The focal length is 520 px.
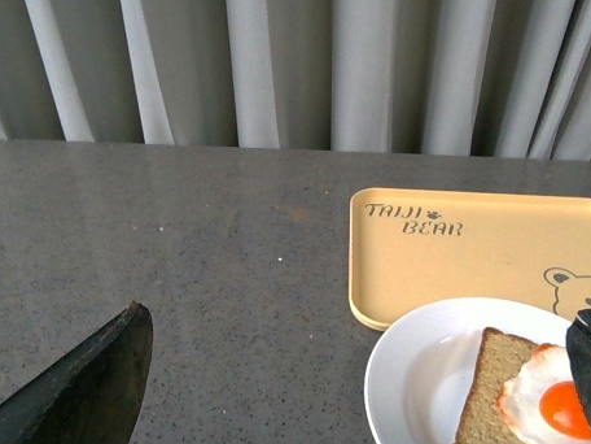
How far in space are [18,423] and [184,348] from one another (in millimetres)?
360

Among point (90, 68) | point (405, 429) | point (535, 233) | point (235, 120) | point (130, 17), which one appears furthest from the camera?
point (235, 120)

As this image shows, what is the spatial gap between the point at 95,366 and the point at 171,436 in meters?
0.300

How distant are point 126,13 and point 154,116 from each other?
0.136 m

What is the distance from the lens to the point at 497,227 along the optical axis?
1.813 ft

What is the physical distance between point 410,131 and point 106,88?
16.69 inches

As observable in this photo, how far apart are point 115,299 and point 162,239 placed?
9.7 centimetres

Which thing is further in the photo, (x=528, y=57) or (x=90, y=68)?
(x=90, y=68)

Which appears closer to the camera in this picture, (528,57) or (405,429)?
(405,429)

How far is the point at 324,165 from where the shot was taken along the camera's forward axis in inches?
27.11

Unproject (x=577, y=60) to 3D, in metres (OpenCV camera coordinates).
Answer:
(0.335, -0.191, 0.597)

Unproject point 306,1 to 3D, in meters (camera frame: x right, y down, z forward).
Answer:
(0.014, -0.272, 0.634)

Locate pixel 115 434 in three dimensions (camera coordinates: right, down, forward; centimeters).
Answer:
(-3.0, 3.5, 8.7)

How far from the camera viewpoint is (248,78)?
0.663 metres

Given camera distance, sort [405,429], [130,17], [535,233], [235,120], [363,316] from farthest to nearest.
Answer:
[235,120] → [130,17] → [535,233] → [363,316] → [405,429]

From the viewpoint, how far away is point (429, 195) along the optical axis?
0.597m

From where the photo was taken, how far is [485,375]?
1.189 ft

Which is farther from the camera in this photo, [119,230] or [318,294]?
[119,230]

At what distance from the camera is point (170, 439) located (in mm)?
349

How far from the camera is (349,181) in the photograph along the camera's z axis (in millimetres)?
651

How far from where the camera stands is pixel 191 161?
27.77 inches

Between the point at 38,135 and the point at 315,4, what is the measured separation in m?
0.461

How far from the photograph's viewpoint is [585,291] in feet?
1.535
